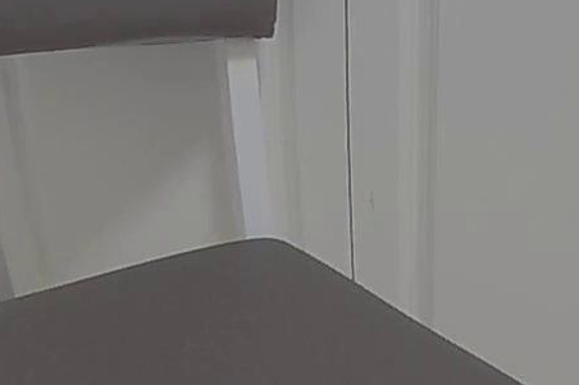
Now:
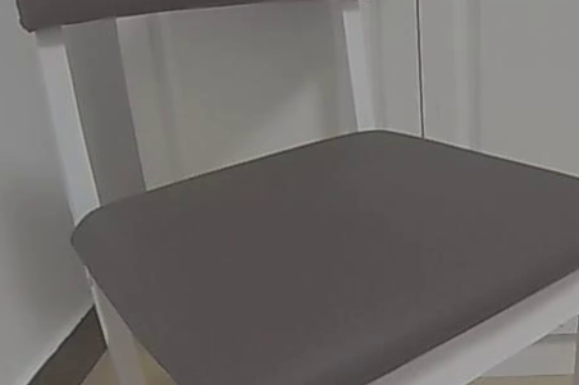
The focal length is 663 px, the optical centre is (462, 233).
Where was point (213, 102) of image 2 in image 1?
[78, 171]
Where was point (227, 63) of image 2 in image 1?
[93, 120]
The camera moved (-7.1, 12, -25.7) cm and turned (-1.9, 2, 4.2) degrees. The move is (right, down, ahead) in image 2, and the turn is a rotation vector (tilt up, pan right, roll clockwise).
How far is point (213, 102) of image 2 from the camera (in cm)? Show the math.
Same point in image 1: (78, 171)
Lens distortion: too large to triangulate
Depth ~ 83.1 cm
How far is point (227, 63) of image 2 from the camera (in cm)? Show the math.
Same point in image 1: (93, 120)
Lens distortion: too large to triangulate
Depth ~ 80.9 cm
